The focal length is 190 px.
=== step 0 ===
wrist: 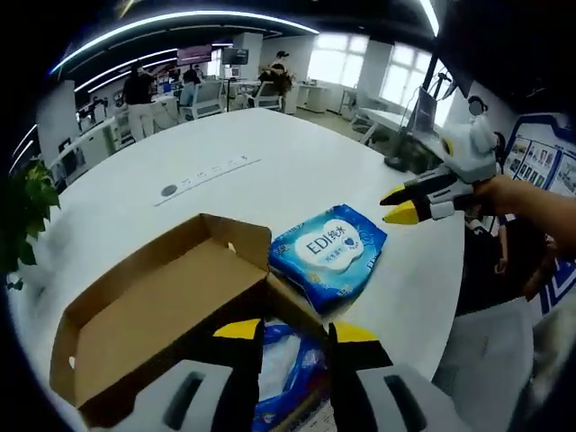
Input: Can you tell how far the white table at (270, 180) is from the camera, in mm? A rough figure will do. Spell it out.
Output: Four hundred seven millimetres
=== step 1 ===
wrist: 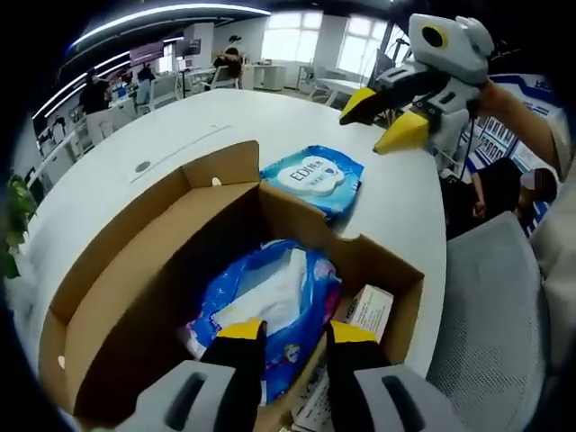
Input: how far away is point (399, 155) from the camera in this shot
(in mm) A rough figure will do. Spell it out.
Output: Four hundred fifty-five millimetres
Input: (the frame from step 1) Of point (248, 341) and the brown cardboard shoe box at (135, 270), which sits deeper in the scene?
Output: The brown cardboard shoe box at (135, 270)
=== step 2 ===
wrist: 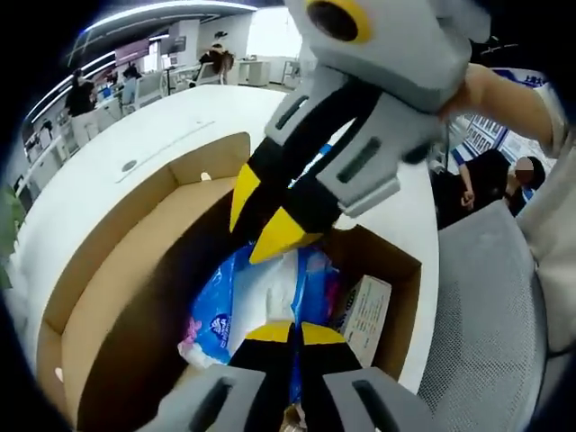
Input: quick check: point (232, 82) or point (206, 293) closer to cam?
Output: Point (206, 293)
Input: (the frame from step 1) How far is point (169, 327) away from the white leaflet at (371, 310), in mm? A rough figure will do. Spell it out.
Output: One hundred fifty-three millimetres
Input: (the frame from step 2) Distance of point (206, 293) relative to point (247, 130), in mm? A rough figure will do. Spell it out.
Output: Three hundred eighty millimetres
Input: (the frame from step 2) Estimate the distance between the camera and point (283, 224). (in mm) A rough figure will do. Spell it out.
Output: Ninety-eight millimetres
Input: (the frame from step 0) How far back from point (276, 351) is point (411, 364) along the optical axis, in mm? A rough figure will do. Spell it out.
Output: Thirty-seven millimetres
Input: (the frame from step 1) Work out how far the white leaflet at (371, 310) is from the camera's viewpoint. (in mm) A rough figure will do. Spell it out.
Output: One hundred twenty-three millimetres
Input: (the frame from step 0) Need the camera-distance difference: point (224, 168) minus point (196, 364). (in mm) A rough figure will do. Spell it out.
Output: Three hundred sixty-seven millimetres
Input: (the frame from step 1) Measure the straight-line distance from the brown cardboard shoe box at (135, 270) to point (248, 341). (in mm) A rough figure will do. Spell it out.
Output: One hundred four millimetres
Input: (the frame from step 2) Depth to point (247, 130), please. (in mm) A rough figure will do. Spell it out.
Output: Three hundred seventy-five millimetres
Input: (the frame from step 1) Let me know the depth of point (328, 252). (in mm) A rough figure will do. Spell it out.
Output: One hundred fifty-six millimetres
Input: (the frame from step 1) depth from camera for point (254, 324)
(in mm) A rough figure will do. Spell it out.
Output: Ninety-eight millimetres
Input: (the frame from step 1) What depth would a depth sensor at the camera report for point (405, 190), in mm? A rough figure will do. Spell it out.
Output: Three hundred forty-four millimetres
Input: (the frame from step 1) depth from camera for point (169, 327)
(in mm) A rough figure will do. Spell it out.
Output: One hundred eight millimetres
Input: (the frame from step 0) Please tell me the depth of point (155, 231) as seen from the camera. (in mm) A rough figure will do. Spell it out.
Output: Two hundred seventy-one millimetres
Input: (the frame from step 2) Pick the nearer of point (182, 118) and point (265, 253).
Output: Point (265, 253)
